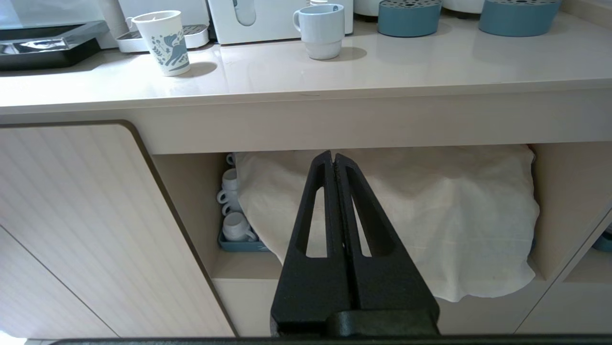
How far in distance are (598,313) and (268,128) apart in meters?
0.938

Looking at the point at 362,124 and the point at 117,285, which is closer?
the point at 362,124

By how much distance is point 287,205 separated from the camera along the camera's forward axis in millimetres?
751

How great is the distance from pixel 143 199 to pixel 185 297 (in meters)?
0.353

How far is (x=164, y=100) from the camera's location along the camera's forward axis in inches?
18.35

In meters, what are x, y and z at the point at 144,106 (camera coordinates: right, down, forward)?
(-0.248, -0.104, 0.473)

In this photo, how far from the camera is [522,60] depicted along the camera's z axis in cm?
47.4

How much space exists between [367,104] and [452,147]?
0.415 m

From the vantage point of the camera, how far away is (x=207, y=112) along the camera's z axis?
475 mm

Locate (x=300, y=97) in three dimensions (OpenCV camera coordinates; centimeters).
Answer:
(-1.0, -11.1, 44.8)

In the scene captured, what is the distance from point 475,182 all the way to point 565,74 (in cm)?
30.2

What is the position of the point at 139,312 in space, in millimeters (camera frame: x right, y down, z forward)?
(-482, 394, 889)

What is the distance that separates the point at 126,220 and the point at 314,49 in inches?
19.57

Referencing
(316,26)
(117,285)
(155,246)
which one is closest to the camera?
(316,26)

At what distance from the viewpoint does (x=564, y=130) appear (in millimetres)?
465

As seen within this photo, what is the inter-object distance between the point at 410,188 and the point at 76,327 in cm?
111.0

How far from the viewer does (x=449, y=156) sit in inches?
29.15

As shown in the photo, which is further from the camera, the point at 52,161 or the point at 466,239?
the point at 466,239

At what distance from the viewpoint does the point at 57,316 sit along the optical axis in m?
0.953

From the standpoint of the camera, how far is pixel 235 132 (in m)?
0.496

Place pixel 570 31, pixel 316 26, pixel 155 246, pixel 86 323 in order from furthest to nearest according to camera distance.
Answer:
pixel 86 323 > pixel 155 246 > pixel 570 31 > pixel 316 26

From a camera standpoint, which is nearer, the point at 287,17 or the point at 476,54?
the point at 476,54

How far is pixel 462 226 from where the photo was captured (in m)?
0.697
